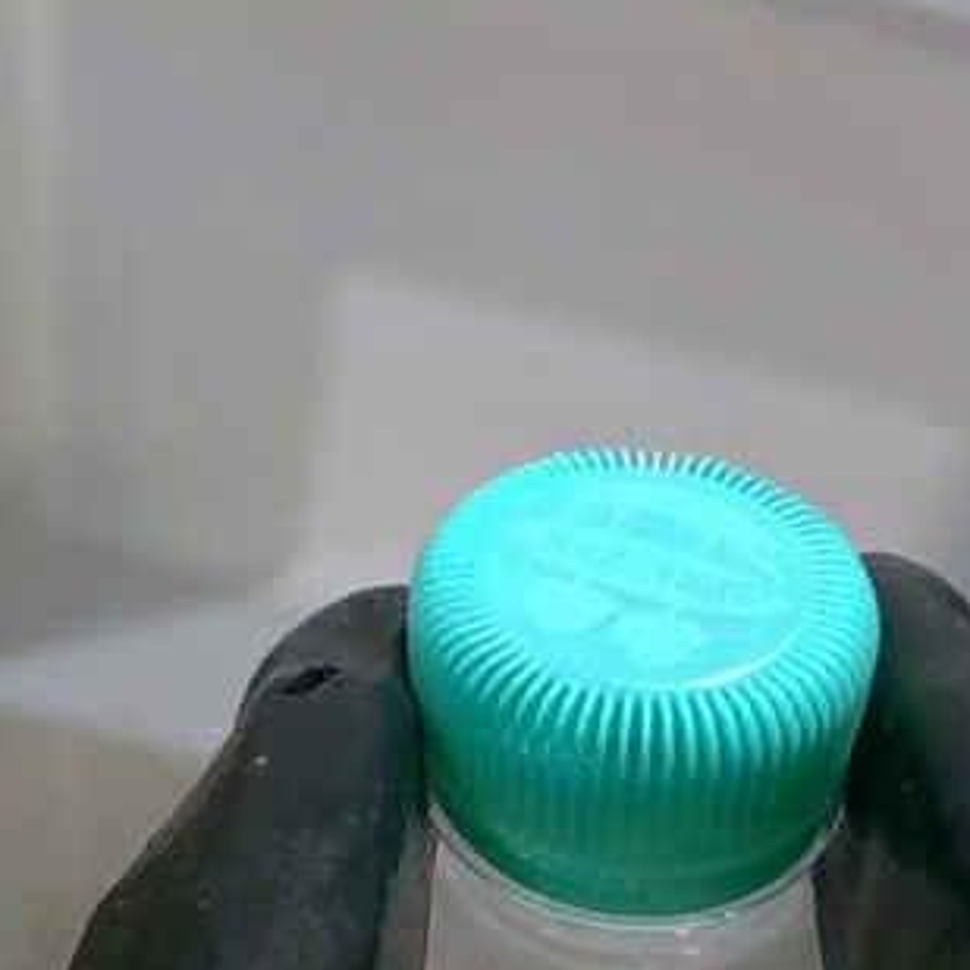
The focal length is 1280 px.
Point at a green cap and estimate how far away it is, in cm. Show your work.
Location: (645, 632)
Edge pixels: (411, 663), (861, 704)
Apparent size = sqrt((861 - 411)**2 + (704 - 663)**2) = 452 px
Actual size ~ 2.8 cm
Distance = focal length * actual size / apparent size = 1280 * 2.8 / 452 = 7.9 cm
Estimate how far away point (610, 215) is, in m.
0.263
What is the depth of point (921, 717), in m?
0.076
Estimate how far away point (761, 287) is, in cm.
26.7
